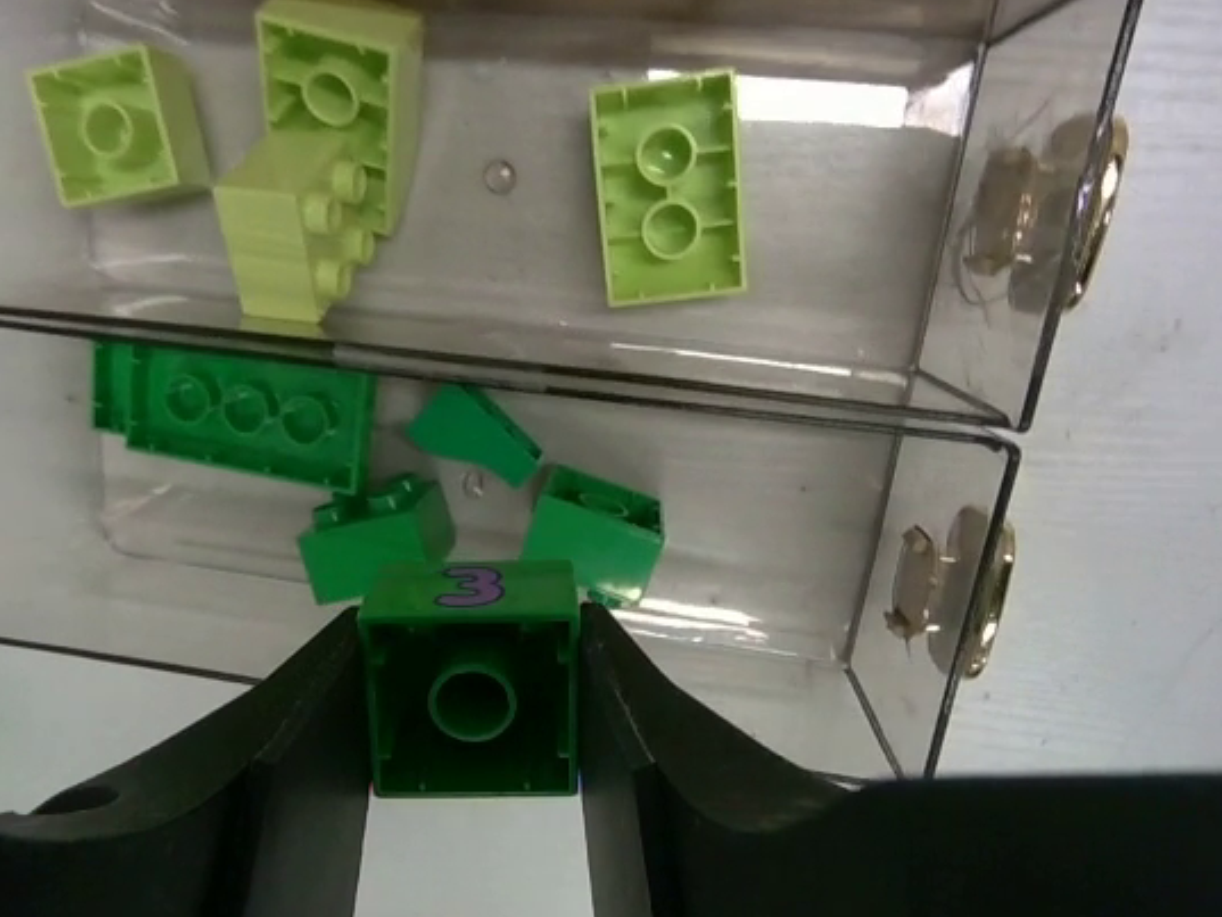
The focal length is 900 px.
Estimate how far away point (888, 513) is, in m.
0.234
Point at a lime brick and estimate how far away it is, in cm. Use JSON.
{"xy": [119, 112], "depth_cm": 21.4}
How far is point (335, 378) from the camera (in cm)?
22.3
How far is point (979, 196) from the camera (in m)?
0.193
